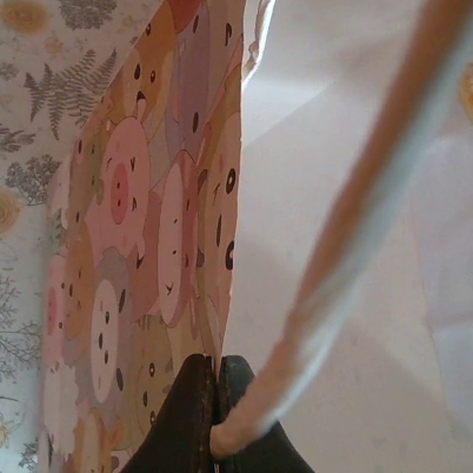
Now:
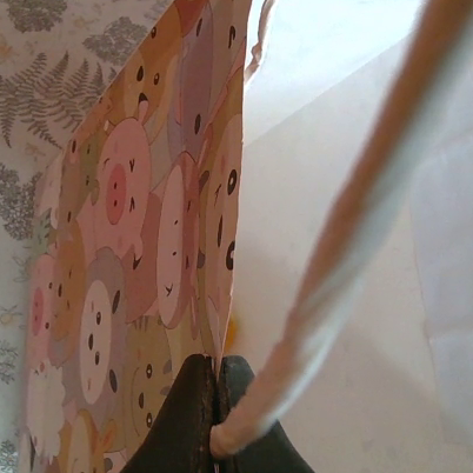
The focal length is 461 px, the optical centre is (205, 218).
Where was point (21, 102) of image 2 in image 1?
[70, 97]
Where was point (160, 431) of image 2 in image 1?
on the gripper
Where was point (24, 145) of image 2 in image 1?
[71, 138]
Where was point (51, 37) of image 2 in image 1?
[100, 34]
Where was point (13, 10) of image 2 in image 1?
[65, 7]
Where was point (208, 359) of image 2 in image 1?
on the gripper
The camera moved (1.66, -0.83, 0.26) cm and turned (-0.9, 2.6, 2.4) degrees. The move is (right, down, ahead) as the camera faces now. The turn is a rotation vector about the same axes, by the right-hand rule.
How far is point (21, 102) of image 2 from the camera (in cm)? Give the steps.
In image 1: (70, 97)
Lens distortion: small
Without the rotation = (70, 97) rotated by (0.9, -2.6, -2.4) degrees = (41, 94)
Disparity in x = 41 - 21 = 20 px
Pixels from centre = 41 - 205 = -164 px
Depth = (focal length * move right - pixels from centre * move ahead) / disparity = (461 * 1.66 - (-164) * 0.26) / 20 = (765.26 - (-42.64)) / 20 = 807.9 / 20 = 40.4 cm
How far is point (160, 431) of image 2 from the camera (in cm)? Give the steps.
In image 1: it moves with the camera, so can't triangulate
Depth by eye ~ 6.4 cm
